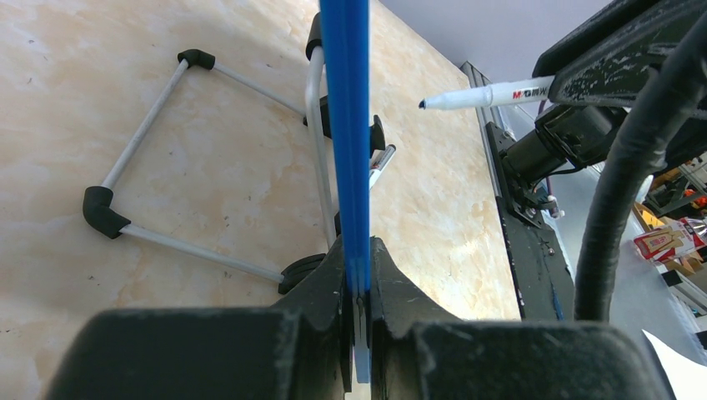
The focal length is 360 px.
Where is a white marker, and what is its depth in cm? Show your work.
Position in the image: (526, 91)
Edge pixels: (419, 106), (549, 87)
Apparent size = sqrt((549 - 419)^2 + (106 - 87)^2) = 131 px
True size: about 5.8 cm
Distance = focal length * true size / apparent size = 360 * 5.8 / 131 = 15.9 cm
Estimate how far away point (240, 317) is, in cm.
3.3
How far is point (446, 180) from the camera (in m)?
0.398
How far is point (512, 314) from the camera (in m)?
0.333
